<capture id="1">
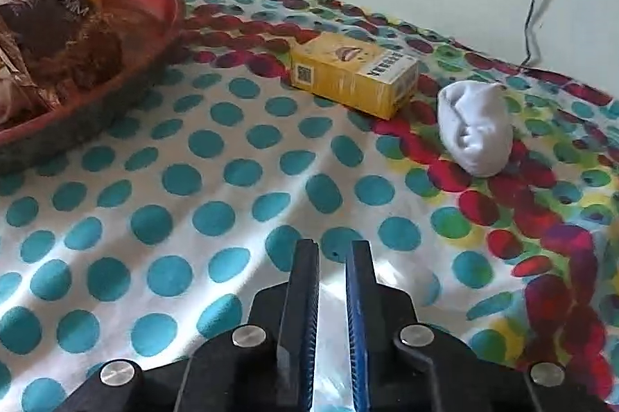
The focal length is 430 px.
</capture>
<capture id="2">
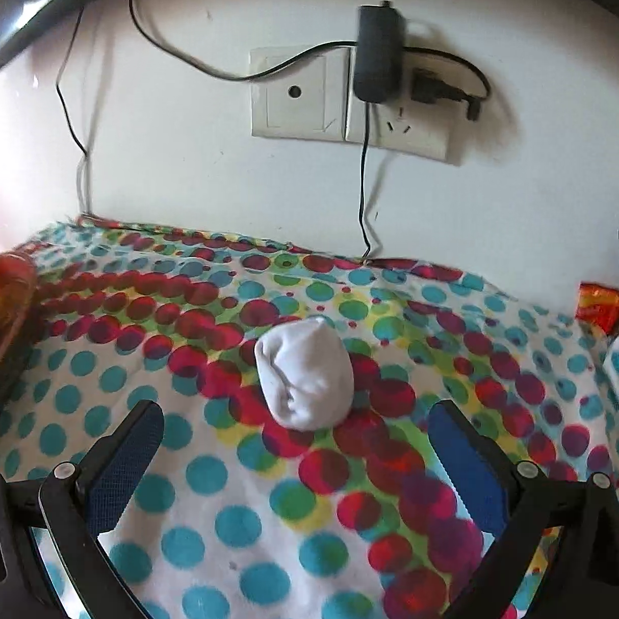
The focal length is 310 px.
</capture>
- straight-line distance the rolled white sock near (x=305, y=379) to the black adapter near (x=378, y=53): 20.3 cm
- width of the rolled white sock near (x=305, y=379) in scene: 5.2 cm
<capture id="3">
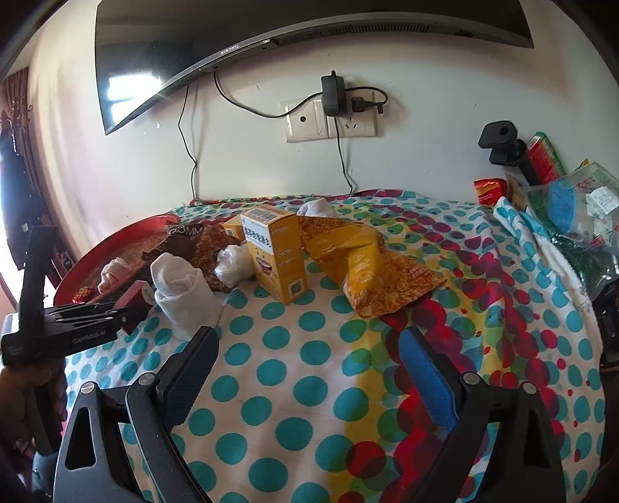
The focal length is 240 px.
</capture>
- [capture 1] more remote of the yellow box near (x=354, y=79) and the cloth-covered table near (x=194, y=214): the yellow box
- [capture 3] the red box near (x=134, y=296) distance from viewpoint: 20.5 cm
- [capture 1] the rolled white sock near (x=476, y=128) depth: 25.7 cm
